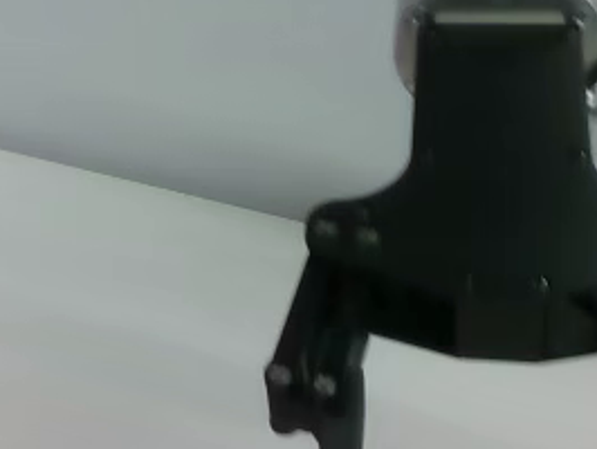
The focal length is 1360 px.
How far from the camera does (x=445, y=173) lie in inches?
13.36

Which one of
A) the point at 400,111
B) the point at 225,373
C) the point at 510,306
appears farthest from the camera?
the point at 400,111

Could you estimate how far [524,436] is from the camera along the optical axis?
70.3 centimetres

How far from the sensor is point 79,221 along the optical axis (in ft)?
2.747

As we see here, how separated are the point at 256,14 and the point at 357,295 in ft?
1.881

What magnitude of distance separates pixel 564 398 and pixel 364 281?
17.10 inches

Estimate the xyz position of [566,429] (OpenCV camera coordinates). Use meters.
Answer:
(0.134, 0.103, 0.719)

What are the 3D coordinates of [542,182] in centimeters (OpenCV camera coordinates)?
(5.8, -1.0, 33.6)

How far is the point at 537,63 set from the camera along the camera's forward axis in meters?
0.343

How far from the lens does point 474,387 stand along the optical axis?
0.742m

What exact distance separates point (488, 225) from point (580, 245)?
0.070 feet

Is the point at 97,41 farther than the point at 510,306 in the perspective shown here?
Yes

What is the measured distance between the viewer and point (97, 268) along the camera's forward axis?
0.777 m

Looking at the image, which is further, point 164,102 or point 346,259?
point 164,102

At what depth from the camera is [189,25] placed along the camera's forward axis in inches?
35.54

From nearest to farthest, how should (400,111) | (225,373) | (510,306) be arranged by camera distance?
(510,306) < (225,373) < (400,111)

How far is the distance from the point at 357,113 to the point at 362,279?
57.3 cm

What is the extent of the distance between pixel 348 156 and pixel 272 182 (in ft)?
0.183

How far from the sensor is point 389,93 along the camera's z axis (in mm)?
904

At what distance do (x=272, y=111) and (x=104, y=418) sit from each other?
33.9cm

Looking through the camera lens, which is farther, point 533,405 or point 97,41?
point 97,41

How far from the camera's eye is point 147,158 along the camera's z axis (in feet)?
3.078

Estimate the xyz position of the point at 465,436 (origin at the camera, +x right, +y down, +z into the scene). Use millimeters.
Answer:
(81, 103, 690)
